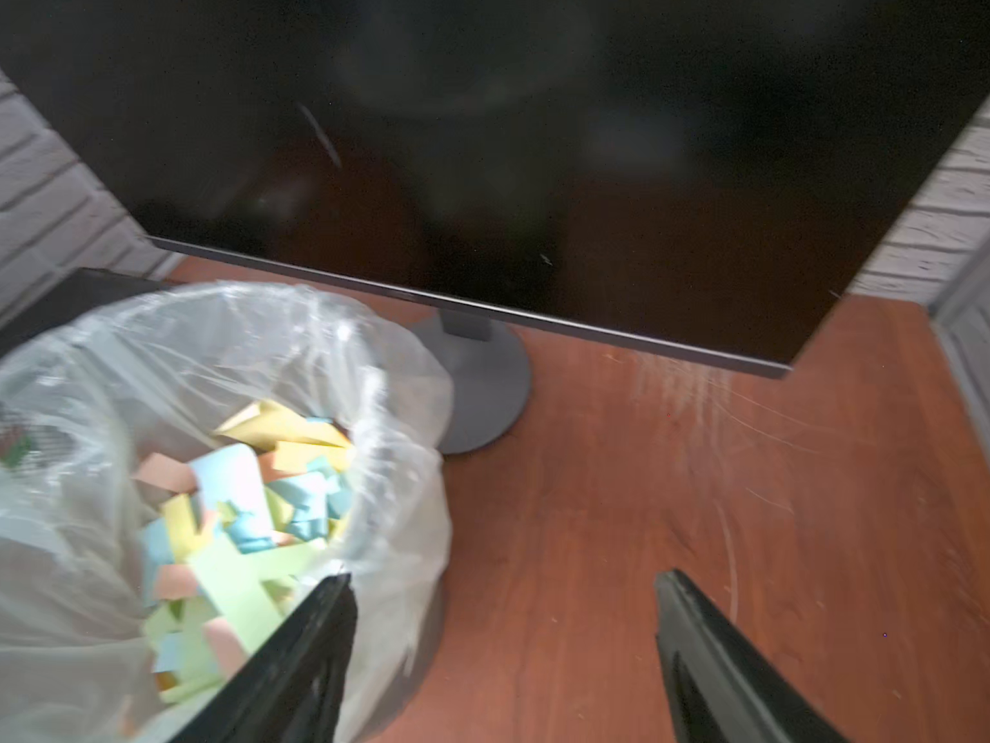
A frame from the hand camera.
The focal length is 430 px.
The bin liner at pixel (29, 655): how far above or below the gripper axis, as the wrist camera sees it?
Down: 14.4 cm.
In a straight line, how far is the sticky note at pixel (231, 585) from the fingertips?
25.1 cm.
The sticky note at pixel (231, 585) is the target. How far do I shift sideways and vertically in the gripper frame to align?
Left: 16.8 cm and down: 14.8 cm.
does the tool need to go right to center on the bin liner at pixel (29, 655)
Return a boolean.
False
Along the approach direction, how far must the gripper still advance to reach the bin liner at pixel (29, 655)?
7.1 cm.
